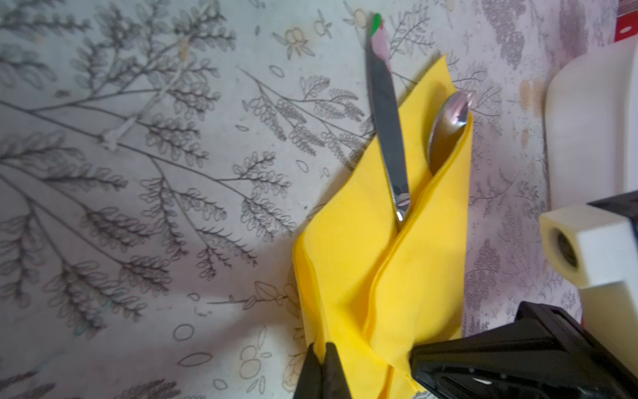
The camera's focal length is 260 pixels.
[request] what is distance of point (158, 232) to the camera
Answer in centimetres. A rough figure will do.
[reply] I'd estimate 9 centimetres.
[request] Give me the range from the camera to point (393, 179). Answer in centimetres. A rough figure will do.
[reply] Its depth is about 14 centimetres.
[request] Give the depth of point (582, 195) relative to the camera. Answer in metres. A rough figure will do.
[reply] About 0.28 metres from the camera.
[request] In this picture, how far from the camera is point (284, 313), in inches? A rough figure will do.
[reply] Its depth is about 4 inches.
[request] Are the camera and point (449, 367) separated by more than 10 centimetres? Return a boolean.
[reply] true
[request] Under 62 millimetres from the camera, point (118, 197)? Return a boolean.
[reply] false
